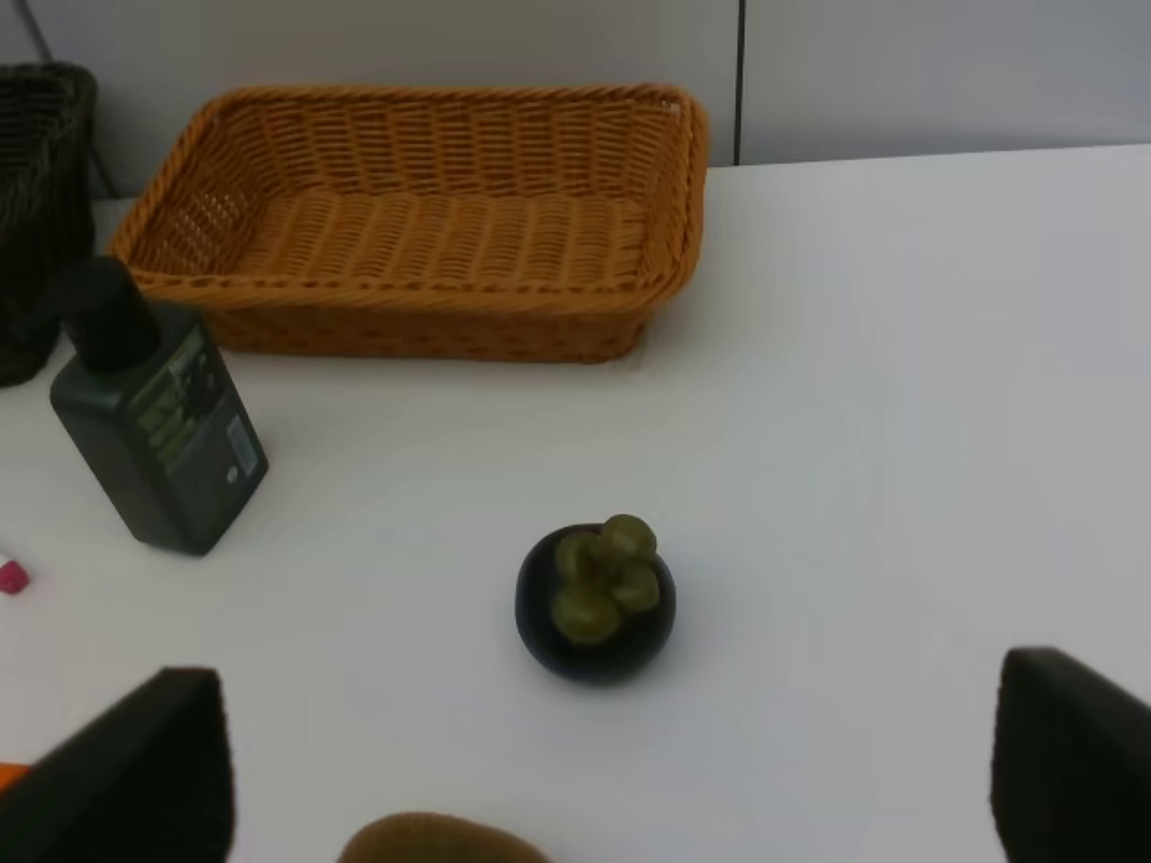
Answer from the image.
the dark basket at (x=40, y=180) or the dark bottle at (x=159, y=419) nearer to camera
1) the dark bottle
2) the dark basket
1) the dark bottle
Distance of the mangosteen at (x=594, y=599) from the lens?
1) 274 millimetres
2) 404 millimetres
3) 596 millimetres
2) 404 millimetres
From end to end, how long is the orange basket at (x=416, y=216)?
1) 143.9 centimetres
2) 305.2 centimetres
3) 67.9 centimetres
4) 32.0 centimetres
4) 32.0 centimetres
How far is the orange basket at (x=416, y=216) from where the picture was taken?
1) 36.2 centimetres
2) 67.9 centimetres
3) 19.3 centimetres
2) 67.9 centimetres
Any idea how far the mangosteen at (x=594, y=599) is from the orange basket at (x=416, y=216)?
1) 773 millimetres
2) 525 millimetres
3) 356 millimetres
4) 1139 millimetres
3) 356 millimetres
